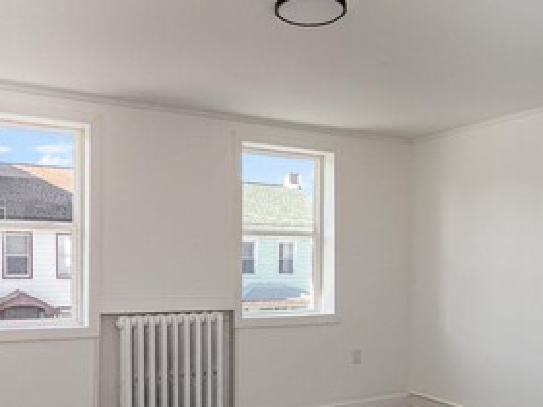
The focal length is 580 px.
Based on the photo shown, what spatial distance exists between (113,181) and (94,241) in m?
0.43

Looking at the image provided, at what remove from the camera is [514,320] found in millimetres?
4131

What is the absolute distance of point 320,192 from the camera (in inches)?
191

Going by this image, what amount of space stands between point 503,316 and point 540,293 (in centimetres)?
35

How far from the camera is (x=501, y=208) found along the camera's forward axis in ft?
14.2

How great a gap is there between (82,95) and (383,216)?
103 inches

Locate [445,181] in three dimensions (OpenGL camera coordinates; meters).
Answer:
(1.41, 0.16, -4.84)

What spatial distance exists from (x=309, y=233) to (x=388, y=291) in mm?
887

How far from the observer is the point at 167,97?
153 inches

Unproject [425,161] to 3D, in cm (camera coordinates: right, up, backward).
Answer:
(130, 33, -505)

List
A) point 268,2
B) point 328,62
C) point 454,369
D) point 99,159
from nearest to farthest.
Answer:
point 268,2 < point 328,62 < point 99,159 < point 454,369

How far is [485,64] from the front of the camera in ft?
10.8

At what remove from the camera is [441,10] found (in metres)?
2.60

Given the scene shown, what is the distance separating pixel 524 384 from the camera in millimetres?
3990

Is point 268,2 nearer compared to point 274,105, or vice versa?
point 268,2

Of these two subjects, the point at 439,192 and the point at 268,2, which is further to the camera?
the point at 439,192

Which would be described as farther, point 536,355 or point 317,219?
point 317,219

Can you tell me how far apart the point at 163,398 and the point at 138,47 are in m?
2.22

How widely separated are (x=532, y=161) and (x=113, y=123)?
2873 mm

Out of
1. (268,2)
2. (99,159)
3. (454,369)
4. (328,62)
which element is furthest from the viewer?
(454,369)

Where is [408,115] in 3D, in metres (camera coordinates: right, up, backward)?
(0.98, 0.61, -4.33)

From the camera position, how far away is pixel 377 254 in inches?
194

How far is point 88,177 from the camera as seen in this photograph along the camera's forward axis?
12.5 ft
